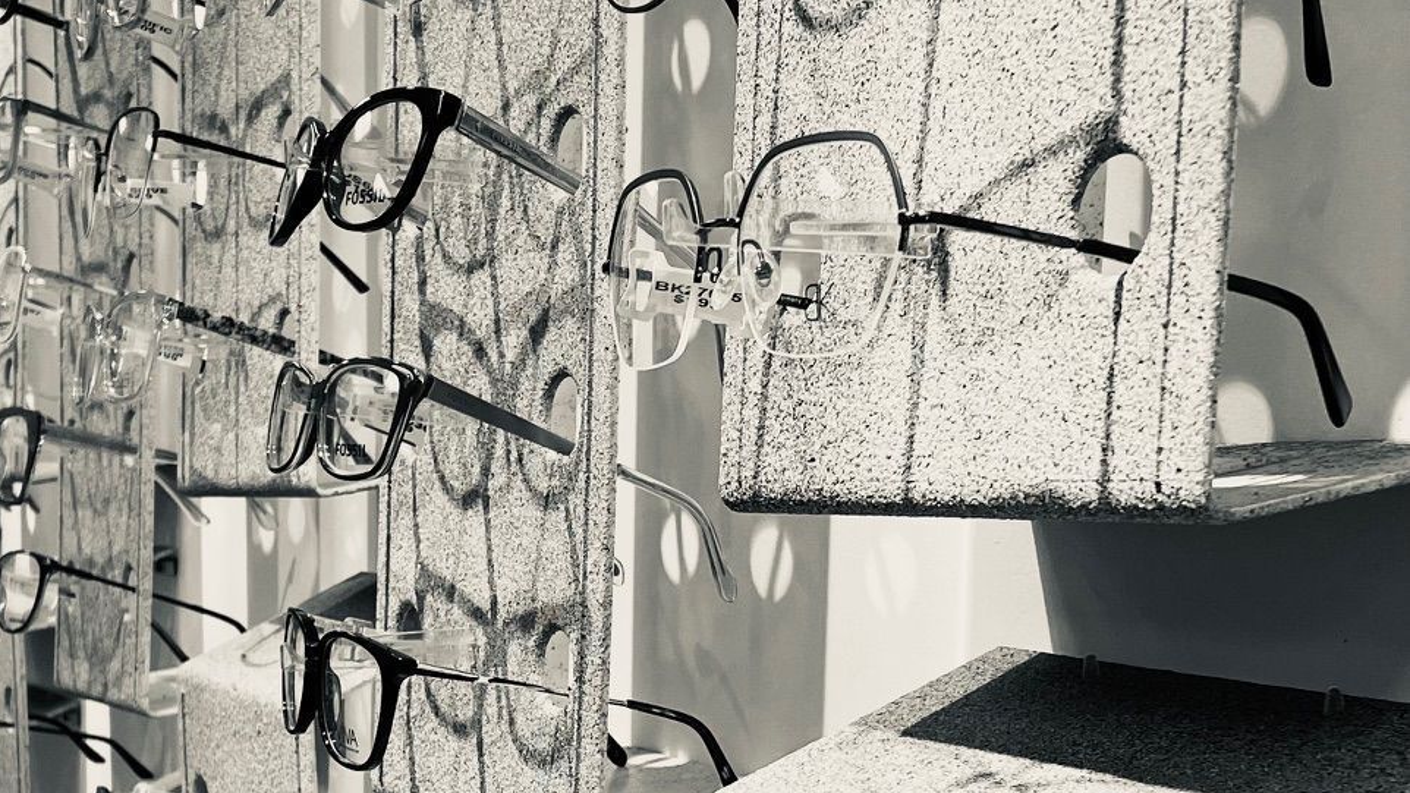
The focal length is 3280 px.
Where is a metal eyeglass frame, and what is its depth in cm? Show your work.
Pixel: (751, 255)
Opposite edges: (616, 226), (1319, 314)
Span in pixels = √((1319 − 616)² + (314 − 226)²) = 708 px
Physical span ≈ 18.3 cm
Distance = focal length × physical span / span in pixels = 3280 × 18.3 / 708 = 84.8 cm
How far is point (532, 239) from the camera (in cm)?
102.5
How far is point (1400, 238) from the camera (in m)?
0.793
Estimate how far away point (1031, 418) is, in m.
0.764
